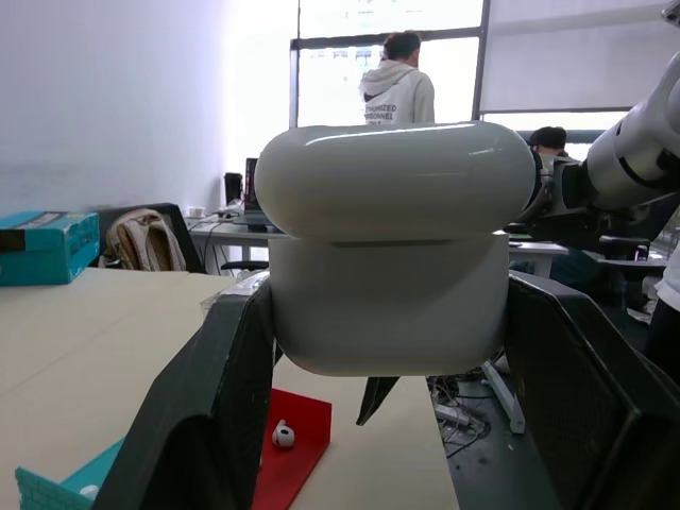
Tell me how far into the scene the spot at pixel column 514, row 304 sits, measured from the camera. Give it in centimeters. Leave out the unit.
9.0
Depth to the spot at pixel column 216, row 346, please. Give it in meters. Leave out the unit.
0.068
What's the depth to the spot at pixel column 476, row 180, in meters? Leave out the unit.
0.071
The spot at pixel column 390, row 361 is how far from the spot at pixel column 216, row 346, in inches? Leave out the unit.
1.5
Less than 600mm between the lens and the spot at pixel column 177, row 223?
No
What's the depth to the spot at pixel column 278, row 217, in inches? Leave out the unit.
3.1
